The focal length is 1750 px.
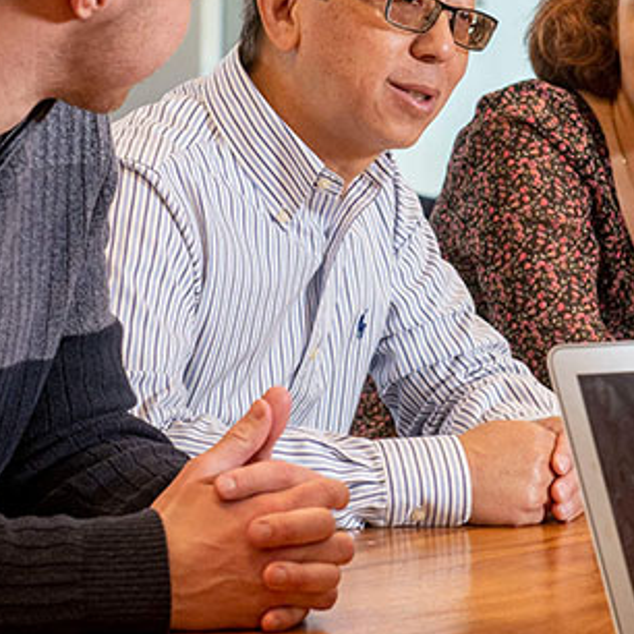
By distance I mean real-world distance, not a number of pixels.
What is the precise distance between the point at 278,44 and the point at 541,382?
554mm

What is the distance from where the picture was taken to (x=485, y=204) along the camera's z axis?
92.1 inches

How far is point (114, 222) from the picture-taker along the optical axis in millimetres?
1842

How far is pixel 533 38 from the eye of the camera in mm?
2601

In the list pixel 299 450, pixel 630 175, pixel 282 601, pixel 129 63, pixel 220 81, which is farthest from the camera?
pixel 630 175

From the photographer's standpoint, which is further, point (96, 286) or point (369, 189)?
point (369, 189)

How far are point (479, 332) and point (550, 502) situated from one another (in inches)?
21.1

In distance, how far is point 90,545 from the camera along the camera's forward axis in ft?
3.60

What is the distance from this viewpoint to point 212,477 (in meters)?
1.17

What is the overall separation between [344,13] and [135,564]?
3.53 ft

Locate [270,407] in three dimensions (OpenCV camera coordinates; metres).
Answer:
(-0.03, 0.06, 1.20)

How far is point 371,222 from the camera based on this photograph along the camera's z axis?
2141 millimetres

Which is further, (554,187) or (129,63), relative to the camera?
(554,187)

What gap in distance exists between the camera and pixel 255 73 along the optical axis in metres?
2.15

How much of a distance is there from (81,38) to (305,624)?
19.1 inches

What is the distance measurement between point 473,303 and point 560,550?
856mm

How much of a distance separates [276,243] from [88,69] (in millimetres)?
666

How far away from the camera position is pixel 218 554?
3.68 ft

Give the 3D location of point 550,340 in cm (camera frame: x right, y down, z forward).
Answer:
(30, 3, 225)

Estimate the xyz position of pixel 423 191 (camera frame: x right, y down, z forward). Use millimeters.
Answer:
(285, -336, 4684)

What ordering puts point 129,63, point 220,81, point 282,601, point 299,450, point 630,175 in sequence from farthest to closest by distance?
point 630,175 > point 220,81 > point 299,450 > point 129,63 > point 282,601

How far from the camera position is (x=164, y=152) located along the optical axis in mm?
1921

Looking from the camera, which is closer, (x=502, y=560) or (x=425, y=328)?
(x=502, y=560)
